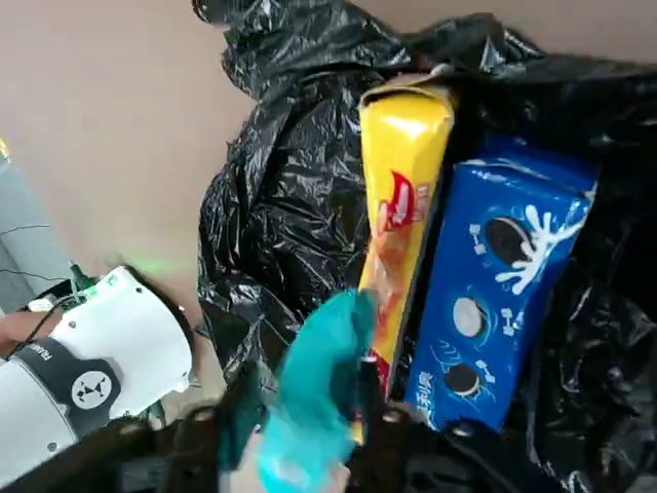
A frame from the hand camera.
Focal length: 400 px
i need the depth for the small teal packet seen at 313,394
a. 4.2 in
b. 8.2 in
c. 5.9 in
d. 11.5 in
c. 5.9 in
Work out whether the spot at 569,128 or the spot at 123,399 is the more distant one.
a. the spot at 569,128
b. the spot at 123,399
b. the spot at 123,399
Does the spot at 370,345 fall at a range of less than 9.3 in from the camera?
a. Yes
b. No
a. Yes
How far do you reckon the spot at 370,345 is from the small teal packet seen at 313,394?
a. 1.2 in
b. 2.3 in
a. 1.2 in
